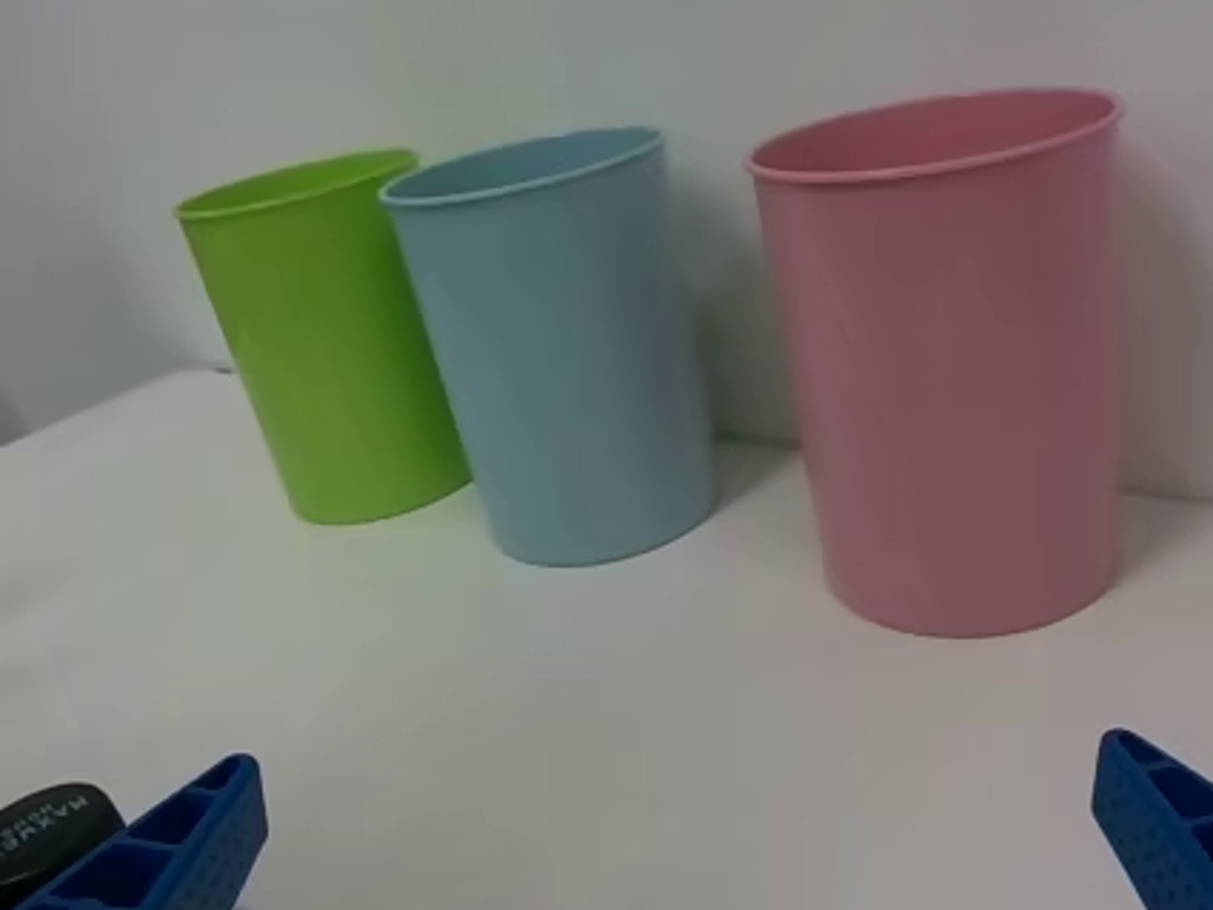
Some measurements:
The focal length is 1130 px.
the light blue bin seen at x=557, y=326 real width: 14 centimetres
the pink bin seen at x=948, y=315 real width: 14 centimetres
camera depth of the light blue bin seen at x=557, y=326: 59 centimetres
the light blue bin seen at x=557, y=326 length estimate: 27 centimetres
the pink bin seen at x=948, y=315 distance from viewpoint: 46 centimetres
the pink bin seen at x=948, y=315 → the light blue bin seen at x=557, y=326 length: 22 centimetres
